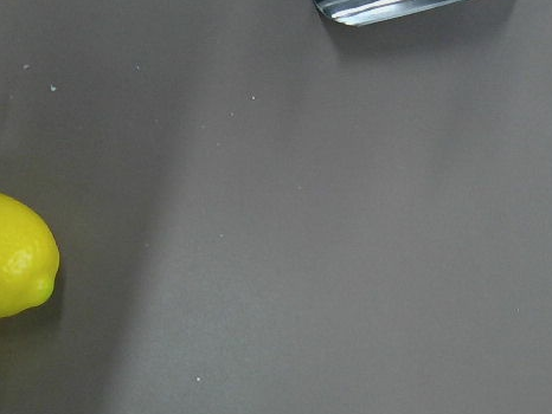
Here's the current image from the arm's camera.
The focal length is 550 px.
**Question:** How far is the surface at (361, 356) from where the picture was taken? (in centimeters) A rough figure will do. Tell me briefly.
**Answer:** 36cm from the camera.

**Question:** Next, the distance between the surface at (245, 60) and the surface at (502, 277). (in centimeters) A rough figure will do. Tell me briefly.
**Answer:** The distance is about 22cm.

**Question:** At what distance from the camera does the surface at (18, 124) appear? (in centimeters) A rough figure will do. Tell me briefly.
**Answer:** Depth: 34cm.

**Question:** For the log: distance between the surface at (18, 124) and the surface at (442, 155)? (in centimeters) A rough figure will do. Tell me briefly.
**Answer:** approx 26cm

